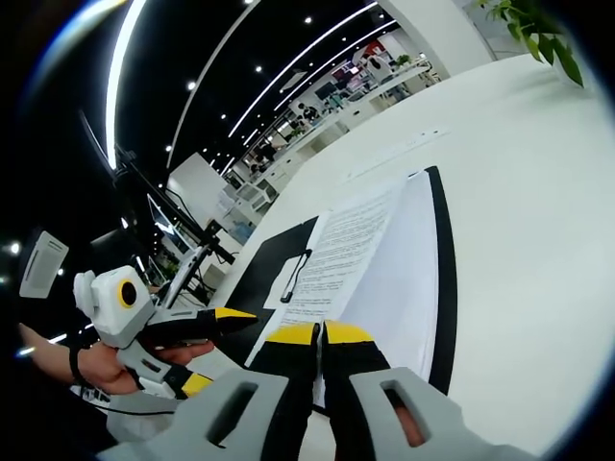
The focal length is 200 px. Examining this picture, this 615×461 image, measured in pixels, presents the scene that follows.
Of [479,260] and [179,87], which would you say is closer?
[479,260]

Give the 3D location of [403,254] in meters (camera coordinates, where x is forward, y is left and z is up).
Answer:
(0.185, -0.086, -0.019)

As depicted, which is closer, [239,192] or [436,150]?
[436,150]

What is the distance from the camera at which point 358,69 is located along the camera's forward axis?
11.604ft

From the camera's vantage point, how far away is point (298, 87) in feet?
16.182

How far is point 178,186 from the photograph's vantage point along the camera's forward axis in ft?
12.524

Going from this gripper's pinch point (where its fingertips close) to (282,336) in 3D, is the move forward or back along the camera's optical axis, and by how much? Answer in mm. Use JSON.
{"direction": "back", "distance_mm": 39}

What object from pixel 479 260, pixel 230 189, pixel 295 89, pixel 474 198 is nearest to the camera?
pixel 479 260

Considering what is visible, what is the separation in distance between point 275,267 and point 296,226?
0.122 meters

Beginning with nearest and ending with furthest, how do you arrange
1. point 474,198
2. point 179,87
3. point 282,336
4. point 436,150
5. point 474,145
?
point 282,336, point 474,198, point 474,145, point 436,150, point 179,87

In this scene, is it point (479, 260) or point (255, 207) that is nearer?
point (479, 260)

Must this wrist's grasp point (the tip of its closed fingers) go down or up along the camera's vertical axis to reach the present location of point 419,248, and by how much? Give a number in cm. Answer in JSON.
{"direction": "up", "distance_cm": 5.0}

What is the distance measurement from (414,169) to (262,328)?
0.345 m

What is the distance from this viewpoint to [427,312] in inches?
4.97

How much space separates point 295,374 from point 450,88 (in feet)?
2.691

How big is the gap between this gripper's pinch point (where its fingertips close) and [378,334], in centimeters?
5.1

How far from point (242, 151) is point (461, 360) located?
20.596 feet

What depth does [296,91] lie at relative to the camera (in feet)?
16.419

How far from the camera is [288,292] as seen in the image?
28.1cm

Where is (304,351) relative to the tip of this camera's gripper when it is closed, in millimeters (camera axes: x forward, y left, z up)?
(-50, 9, 13)

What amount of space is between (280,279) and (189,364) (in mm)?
364

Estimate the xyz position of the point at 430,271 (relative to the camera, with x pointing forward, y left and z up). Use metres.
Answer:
(0.150, -0.097, -0.030)

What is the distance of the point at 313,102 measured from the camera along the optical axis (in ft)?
16.669

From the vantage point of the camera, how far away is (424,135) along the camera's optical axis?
34.6 cm

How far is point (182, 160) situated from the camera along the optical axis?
4127 mm

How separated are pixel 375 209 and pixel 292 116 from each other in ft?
19.801

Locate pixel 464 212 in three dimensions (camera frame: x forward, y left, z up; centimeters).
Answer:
(16.9, -15.5, 2.4)
